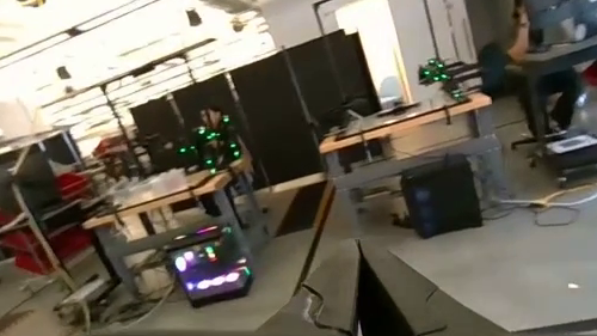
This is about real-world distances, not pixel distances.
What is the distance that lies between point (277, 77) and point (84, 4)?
220.7 centimetres

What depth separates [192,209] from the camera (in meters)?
3.42

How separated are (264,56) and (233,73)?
40.5cm

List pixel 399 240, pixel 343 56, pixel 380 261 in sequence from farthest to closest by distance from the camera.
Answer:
pixel 343 56, pixel 399 240, pixel 380 261

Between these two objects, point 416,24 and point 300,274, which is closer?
point 300,274

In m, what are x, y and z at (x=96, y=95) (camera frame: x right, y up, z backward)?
(-2.349, 0.842, -4.691)

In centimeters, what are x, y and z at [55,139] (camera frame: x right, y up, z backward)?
(-261.8, 30.3, -434.6)

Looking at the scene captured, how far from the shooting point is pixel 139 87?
15.478 ft

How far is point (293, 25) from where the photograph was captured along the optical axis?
14.950ft

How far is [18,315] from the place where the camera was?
4232 mm

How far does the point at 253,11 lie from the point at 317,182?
6.874 ft

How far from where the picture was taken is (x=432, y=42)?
3.84m

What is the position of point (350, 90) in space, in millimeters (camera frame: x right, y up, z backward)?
(594, 874, -4403)

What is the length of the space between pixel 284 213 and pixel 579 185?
2.91 metres

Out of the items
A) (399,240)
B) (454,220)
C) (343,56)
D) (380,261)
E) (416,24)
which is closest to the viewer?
(380,261)

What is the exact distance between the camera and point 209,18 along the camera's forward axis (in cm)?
451.1

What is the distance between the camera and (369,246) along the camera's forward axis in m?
0.10

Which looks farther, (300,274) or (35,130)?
(35,130)

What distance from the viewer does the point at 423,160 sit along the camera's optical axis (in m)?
2.83

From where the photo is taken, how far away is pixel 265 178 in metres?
4.78

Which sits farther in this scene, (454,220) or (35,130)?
(35,130)

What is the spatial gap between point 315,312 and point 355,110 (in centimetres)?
328.0

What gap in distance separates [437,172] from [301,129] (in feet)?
7.20
